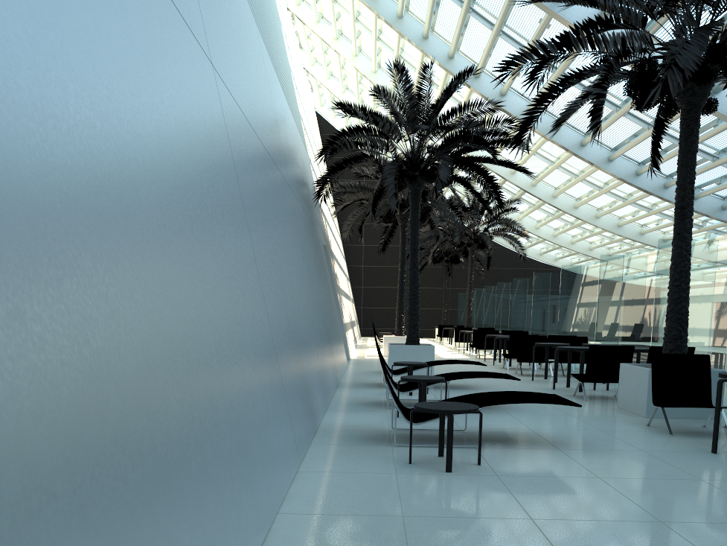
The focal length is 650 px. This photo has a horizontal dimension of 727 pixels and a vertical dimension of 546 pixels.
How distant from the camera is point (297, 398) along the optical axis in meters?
6.00

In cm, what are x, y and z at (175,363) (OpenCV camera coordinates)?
(-78, 37, 268)

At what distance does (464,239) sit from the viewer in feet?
92.3

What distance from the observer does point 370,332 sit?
39.3 meters

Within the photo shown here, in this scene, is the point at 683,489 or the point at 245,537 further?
the point at 683,489

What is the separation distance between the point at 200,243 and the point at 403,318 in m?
17.1

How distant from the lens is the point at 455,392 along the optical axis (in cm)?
1080

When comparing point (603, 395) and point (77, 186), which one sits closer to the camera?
point (77, 186)

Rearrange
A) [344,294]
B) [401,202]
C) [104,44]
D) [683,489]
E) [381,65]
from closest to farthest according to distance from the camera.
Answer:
1. [104,44]
2. [683,489]
3. [401,202]
4. [344,294]
5. [381,65]

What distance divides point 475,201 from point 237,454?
2463 centimetres

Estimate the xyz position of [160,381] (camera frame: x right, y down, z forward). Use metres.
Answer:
(-0.77, 0.41, 2.44)

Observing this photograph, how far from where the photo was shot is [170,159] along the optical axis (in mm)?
3425

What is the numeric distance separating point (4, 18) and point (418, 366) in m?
10.2

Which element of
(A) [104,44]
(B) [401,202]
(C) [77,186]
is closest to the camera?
(C) [77,186]

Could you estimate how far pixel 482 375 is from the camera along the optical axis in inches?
353

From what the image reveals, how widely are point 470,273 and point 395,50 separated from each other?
9.21 metres

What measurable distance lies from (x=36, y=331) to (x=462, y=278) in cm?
3836

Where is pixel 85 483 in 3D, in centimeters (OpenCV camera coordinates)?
(-74, 55, 166)

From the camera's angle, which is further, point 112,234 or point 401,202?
point 401,202

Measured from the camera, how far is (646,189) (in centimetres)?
2075

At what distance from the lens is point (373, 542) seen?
3433 millimetres

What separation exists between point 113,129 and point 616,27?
343 inches

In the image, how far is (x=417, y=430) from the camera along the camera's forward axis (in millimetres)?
7051
